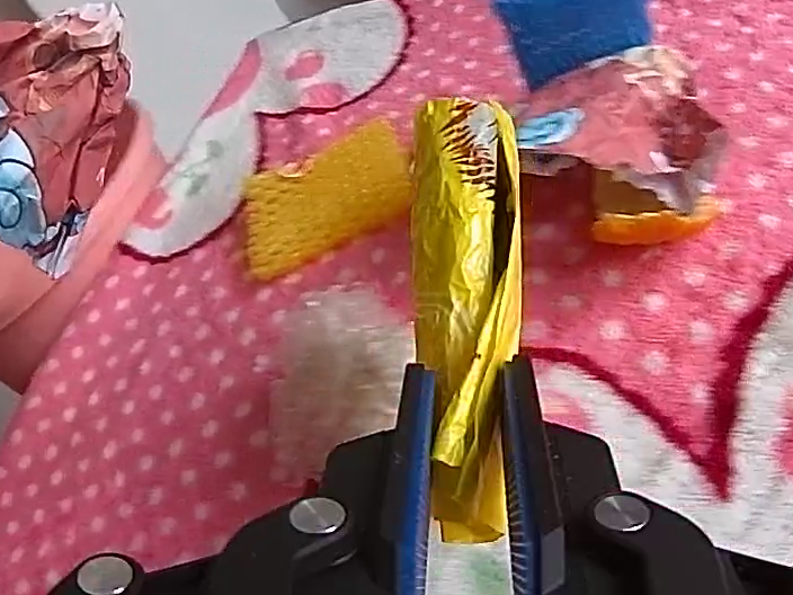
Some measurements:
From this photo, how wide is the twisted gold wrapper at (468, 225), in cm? 1.9 cm.
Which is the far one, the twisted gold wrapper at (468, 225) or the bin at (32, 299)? The bin.
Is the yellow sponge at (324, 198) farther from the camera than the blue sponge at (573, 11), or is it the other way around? The yellow sponge.
